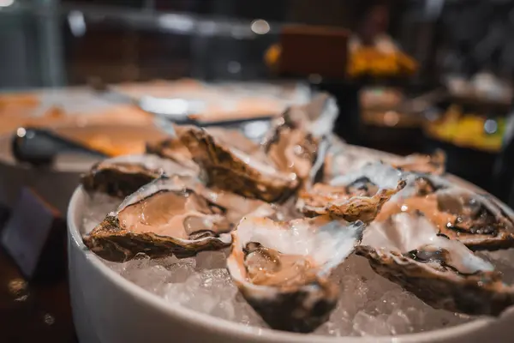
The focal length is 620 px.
- the oyster seen at (159, 224) camera range: 379 mm
- depth to the spot at pixel (250, 250): 344 mm
- distant one of the spot at pixel (392, 270), the spot at pixel (34, 168): The spot at pixel (34, 168)
- 3D dist the spot at pixel (451, 224) to the oyster seen at (159, 224): 188 mm
- the spot at pixel (451, 224) distance to camera: 403 mm
- the spot at pixel (250, 250) to the spot at pixel (34, 168) dist: 297 mm
